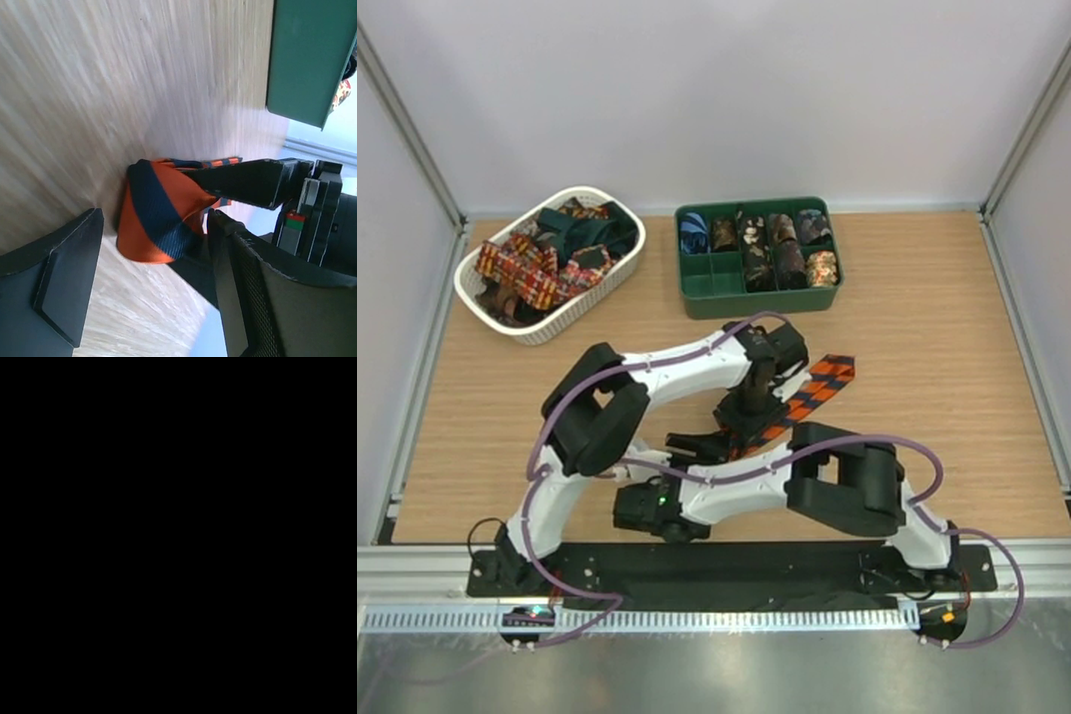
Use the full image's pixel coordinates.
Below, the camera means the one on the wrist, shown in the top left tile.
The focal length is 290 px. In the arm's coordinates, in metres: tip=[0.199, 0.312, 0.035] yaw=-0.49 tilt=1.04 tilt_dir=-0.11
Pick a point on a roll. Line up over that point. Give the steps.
Roll: at (160, 216)
Where the gripper would land: (152, 213)
Gap right in the picture ≈ 0.001 m
Gap up in the picture ≈ 0.000 m
Picture right, in the arm's axes = (cos(yaw), sin(yaw)) = (cos(-0.49), sin(-0.49)) = (0.882, -0.471)
Picture up, in the arm's axes = (-sin(yaw), cos(yaw)) = (0.471, 0.882)
Move = gap right × picture right + gap up × picture up = 0.001 × (0.882, -0.471) + 0.000 × (0.471, 0.882) = (0.001, 0.000) m
Goal = tip + move = (0.199, 0.312) + (0.001, 0.000) = (0.200, 0.312) m
Length of the move = √(0.001² + 0.000²) = 0.001 m
Lined up to begin with (within 0.02 m)? 0.001 < 0.02, so yes
